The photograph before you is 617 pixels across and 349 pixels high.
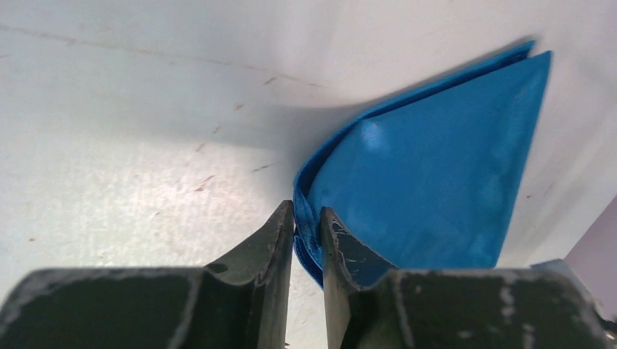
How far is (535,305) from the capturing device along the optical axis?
31mm

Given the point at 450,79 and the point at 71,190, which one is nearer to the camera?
the point at 71,190

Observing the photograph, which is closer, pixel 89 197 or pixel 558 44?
pixel 89 197

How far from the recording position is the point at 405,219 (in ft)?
0.843

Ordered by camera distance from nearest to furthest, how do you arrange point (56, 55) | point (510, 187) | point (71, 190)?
point (56, 55), point (71, 190), point (510, 187)

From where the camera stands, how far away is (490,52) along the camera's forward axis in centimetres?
21.4

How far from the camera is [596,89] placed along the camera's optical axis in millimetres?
321

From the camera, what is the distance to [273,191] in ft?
0.605

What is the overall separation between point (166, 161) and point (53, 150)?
4.1 cm

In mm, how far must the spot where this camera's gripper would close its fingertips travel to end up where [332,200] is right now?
58

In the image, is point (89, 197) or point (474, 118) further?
point (474, 118)

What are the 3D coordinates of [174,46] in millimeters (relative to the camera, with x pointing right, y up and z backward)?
(-54, 51, -123)

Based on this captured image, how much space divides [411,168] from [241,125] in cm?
13.3

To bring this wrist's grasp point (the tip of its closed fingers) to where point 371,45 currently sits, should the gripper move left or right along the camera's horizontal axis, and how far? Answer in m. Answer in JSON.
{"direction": "right", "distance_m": 0.034}

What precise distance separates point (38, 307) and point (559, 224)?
639 mm

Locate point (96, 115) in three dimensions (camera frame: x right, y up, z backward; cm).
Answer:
(-8.4, 2.4, -12.2)

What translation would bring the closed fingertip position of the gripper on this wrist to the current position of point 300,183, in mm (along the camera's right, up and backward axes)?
(-4, 13, -40)

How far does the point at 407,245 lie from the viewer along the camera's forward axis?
10.87 inches

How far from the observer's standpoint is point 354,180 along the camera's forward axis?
20.8 cm

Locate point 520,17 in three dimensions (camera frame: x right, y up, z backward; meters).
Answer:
(0.144, 0.108, -0.211)

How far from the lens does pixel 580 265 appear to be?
0.647 meters

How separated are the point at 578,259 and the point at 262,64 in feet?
2.649

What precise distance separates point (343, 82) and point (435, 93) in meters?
0.075

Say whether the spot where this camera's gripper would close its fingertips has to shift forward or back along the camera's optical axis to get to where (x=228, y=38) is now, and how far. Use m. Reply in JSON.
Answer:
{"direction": "back", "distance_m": 0.018}

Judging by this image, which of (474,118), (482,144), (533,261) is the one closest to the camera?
(474,118)

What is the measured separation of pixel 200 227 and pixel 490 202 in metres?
0.265

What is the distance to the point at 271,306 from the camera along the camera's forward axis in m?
0.060
